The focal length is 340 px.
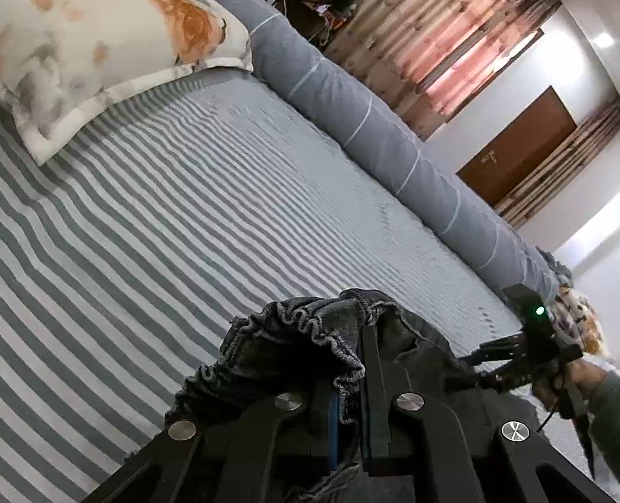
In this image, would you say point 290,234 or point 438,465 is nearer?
point 438,465

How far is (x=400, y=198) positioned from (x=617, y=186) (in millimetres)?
3199

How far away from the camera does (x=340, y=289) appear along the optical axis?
0.40 metres

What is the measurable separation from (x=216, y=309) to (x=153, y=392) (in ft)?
0.30

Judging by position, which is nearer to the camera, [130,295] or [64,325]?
[64,325]

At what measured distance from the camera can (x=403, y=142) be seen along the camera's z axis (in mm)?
869

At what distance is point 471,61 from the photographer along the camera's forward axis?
2.65 m

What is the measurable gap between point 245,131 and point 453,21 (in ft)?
10.26

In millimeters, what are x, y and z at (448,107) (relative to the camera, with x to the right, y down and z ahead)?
(1337, -1425, 2951)

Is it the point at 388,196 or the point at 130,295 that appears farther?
the point at 388,196

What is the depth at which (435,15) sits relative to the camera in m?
2.48

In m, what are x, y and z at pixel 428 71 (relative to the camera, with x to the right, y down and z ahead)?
(1.093, -1.717, 2.790)

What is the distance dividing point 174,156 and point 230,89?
319 mm

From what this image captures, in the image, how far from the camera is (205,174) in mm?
360

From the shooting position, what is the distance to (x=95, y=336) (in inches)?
6.79

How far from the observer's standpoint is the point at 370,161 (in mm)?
844

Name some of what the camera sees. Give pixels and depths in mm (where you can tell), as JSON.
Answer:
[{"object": "floral pillow", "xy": [83, 24]}, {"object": "dark grey denim pants", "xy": [299, 341], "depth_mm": 107}, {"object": "striped bed", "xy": [122, 213], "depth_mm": 244}, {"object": "long grey bolster", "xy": [400, 146], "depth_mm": 861}]

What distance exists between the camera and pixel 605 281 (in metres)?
2.10
